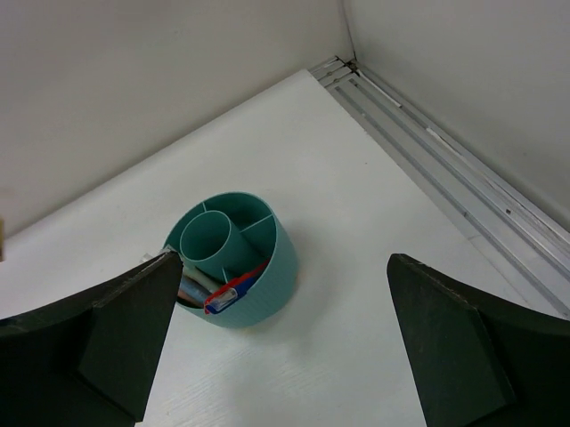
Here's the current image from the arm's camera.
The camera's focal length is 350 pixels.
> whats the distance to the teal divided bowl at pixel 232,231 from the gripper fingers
22.3 centimetres.
